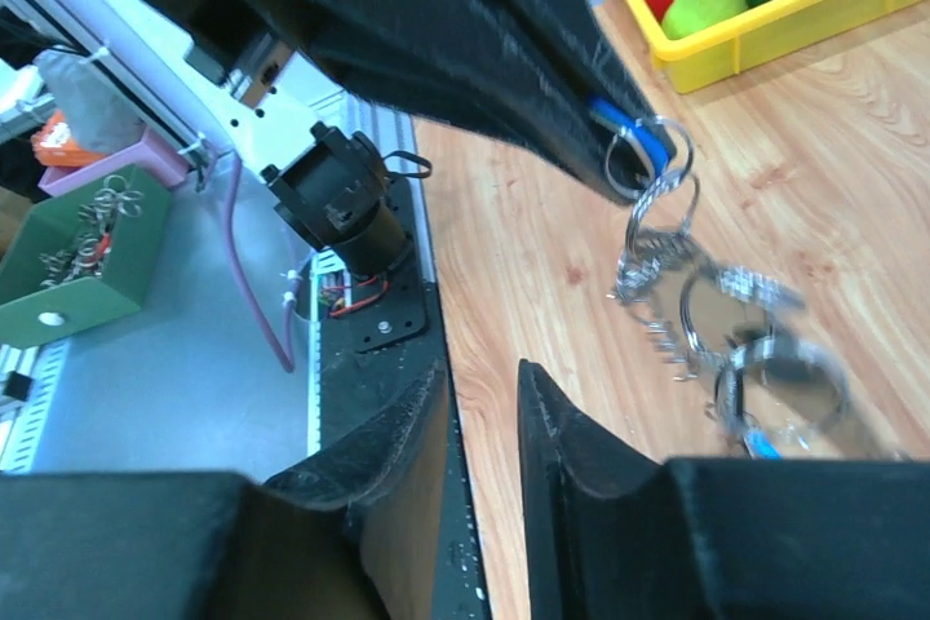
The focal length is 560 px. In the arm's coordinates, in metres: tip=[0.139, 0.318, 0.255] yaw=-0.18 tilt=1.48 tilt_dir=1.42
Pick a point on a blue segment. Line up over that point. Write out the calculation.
Blue segment: at (605, 110)
Going straight down, the gripper lands at: (606, 545)
Offset right in the image ≈ 0.050 m
Offset up in the image ≈ 0.022 m
Image right, in the arm's axes = (cos(yaw), sin(yaw)) = (cos(-0.18), sin(-0.18)) = (0.984, -0.179)
Image up, in the arm's axes = (-sin(yaw), cos(yaw)) = (0.179, 0.984)
Move = offset right × image right + offset up × image up = 0.050 × (0.984, -0.179) + 0.022 × (0.179, 0.984) = (0.053, 0.013) m
Goal = tip + move = (0.139, 0.318) + (0.053, 0.013) = (0.192, 0.331) m
Length of the move = √(0.053² + 0.013²) = 0.055 m
Lined up before moving (within 0.02 m)? 0.055 ≥ 0.02, so no
